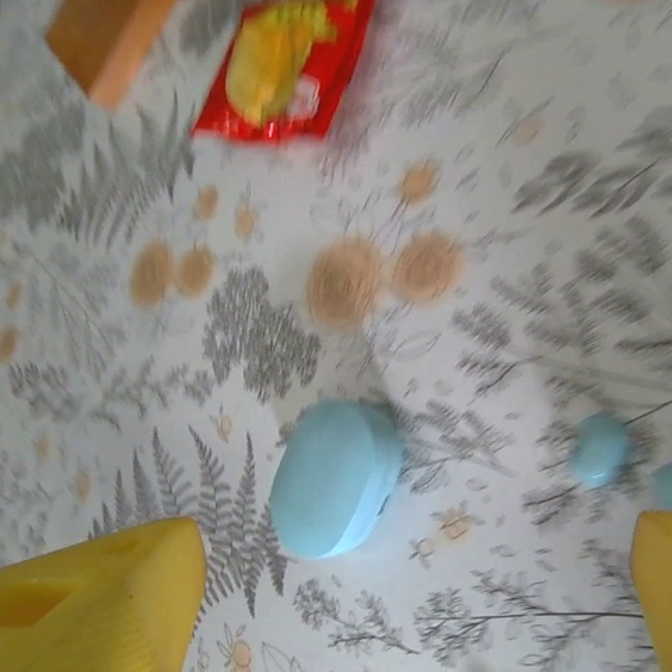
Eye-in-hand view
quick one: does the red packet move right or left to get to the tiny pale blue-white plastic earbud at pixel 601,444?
Right
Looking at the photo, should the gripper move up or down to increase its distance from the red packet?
Down
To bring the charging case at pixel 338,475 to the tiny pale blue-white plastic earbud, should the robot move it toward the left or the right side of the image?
Right
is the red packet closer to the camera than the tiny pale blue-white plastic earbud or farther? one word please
Farther
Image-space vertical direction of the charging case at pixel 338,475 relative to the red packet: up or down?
Down
